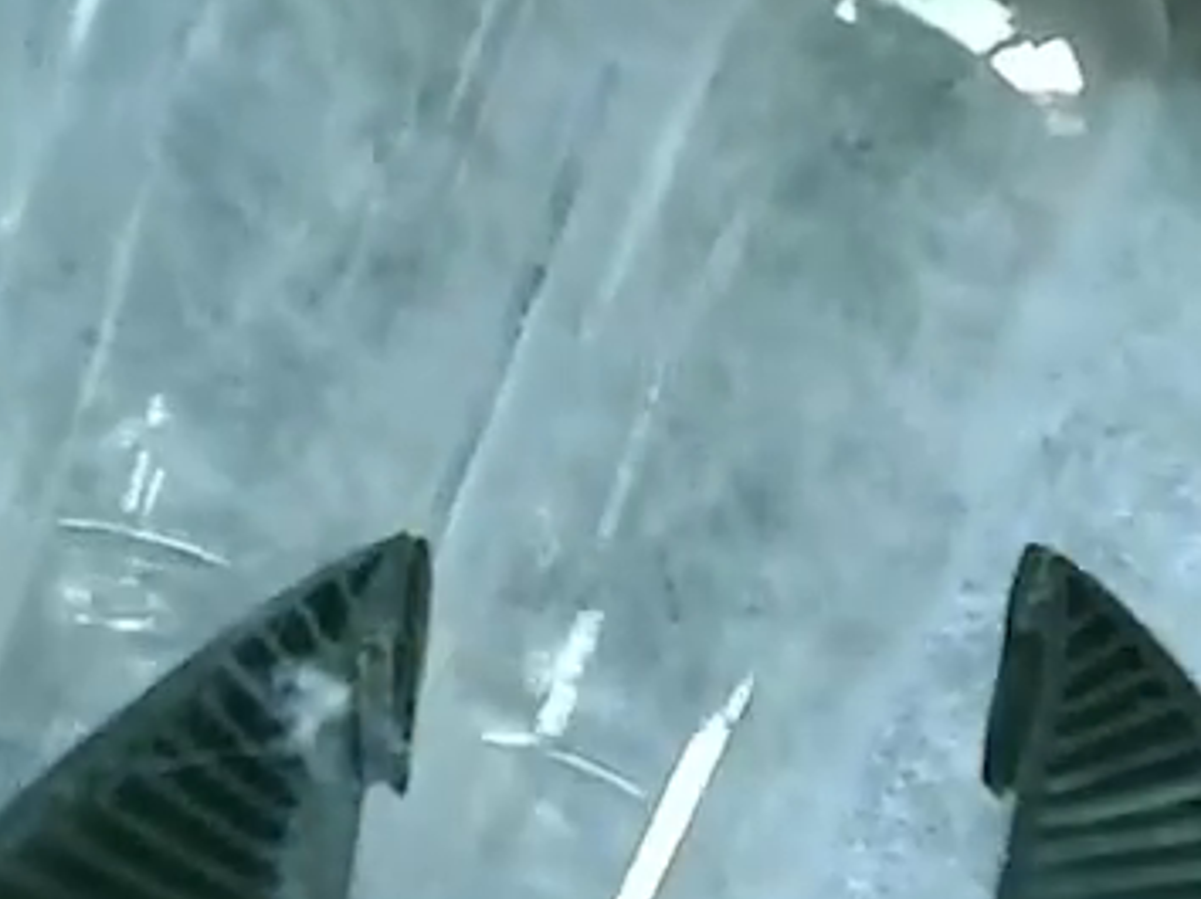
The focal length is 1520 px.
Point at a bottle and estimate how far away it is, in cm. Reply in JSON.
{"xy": [734, 466], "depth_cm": 15.1}
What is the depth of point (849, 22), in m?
0.140
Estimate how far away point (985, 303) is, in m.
0.147
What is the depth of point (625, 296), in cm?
14.8
